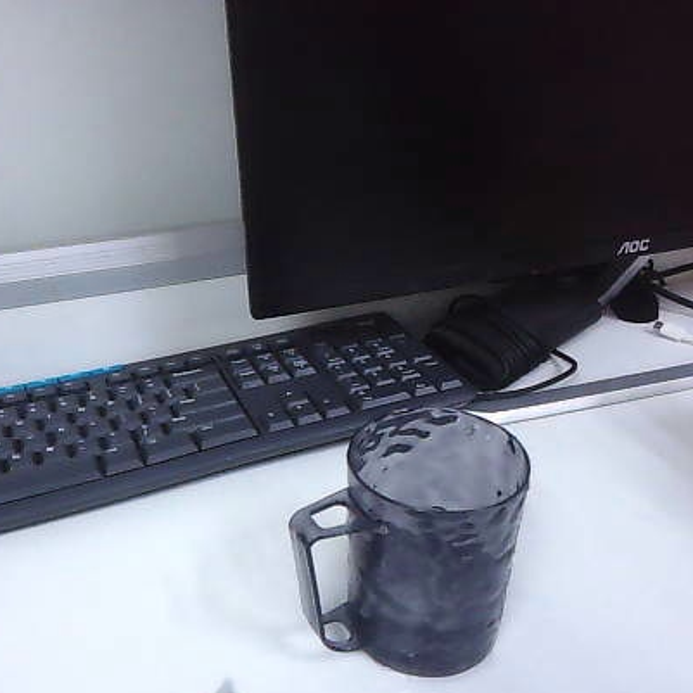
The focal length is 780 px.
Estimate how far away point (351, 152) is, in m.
0.452
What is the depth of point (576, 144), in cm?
49.5
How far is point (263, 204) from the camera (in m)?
0.453
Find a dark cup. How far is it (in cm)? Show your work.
Location: (439, 476)
Edges: (377, 659), (428, 409)
Span in pixels = sqrt((428 - 377)^2 + (659 - 409)^2) = 255 px
Real span: about 11.9 cm
Depth = focal length * real span / span in pixels = 780 * 11.9 / 255 = 36.4 cm
